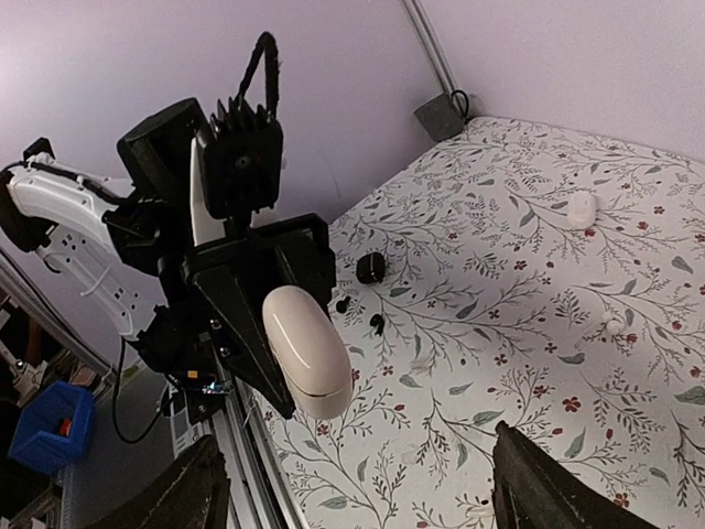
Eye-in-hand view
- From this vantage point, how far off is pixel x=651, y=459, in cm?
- Relative to the camera, pixel x=651, y=459 sits at a depth of 21.4 cm.
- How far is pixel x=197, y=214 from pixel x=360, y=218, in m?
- The estimated distance from pixel x=360, y=218 to pixel x=197, y=214 is 0.530 m.
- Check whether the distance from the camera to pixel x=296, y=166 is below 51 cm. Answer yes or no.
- No.
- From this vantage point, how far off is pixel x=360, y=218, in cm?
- From the viewpoint of this photo, pixel x=360, y=218 is 70.8 cm away.
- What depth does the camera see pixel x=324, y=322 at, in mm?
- Relative to the camera, pixel x=324, y=322 sits at a depth of 137 mm.
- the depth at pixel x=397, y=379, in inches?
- Seen from the camera, pixel x=397, y=379 lies at a depth of 16.3 in.
